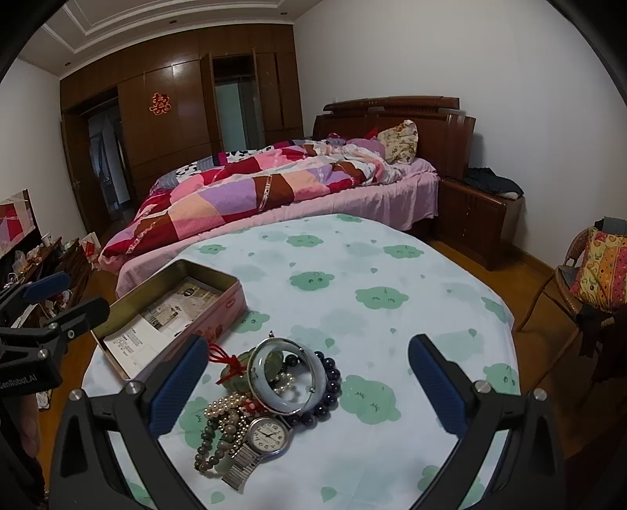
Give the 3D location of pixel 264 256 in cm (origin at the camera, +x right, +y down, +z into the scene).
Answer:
(-7.4, -2.1, 42.6)

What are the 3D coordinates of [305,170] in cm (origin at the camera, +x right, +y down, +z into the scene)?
(-0.5, -51.1, 119.7)

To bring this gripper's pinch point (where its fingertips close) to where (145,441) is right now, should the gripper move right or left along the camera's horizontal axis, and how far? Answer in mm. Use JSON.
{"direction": "left", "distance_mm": 42}

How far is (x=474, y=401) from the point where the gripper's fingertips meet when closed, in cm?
9.2

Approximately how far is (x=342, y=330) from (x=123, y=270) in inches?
36.94

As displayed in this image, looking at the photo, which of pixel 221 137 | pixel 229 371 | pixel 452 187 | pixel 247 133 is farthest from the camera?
pixel 247 133

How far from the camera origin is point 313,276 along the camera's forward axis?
14.31 inches

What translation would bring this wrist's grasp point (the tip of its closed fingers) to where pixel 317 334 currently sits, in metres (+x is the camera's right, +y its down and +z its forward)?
(0.012, 0.041, 0.143)

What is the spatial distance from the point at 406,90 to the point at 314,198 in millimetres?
1545

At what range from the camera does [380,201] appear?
1.20m

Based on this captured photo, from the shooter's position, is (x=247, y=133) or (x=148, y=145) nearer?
(x=148, y=145)

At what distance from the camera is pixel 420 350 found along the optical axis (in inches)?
3.54

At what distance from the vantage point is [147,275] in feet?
2.65

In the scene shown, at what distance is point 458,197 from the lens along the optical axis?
4.121 feet

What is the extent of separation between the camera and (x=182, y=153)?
8.680 feet

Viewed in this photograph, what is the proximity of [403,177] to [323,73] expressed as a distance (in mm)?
2189

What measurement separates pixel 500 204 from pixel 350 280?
4.178 ft

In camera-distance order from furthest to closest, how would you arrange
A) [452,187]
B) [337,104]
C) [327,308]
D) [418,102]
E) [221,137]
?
[221,137] > [337,104] > [418,102] > [452,187] > [327,308]

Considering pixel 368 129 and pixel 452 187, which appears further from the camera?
pixel 368 129

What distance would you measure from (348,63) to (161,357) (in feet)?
9.79

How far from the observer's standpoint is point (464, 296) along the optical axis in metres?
0.27

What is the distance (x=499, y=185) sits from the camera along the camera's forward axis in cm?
107.7

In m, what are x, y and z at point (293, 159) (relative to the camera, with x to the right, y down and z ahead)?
(-0.077, -0.658, 1.357)

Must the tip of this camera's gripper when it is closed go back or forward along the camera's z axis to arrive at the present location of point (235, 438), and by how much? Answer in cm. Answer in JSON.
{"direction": "forward", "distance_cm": 2.6}

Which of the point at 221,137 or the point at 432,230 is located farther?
the point at 221,137

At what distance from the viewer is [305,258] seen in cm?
40.4

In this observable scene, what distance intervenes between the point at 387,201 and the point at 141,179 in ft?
10.02
